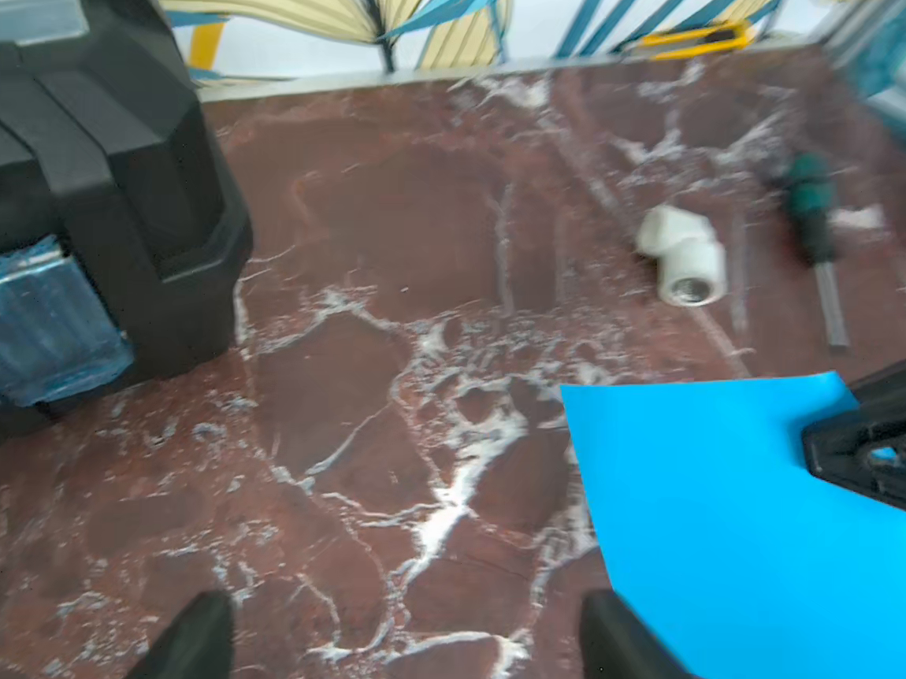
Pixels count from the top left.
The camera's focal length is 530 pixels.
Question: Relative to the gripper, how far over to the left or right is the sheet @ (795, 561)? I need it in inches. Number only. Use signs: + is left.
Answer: -5.0

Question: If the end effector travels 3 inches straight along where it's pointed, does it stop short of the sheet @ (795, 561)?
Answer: no

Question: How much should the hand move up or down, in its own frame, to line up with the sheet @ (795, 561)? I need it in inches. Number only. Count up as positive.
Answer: -2.2

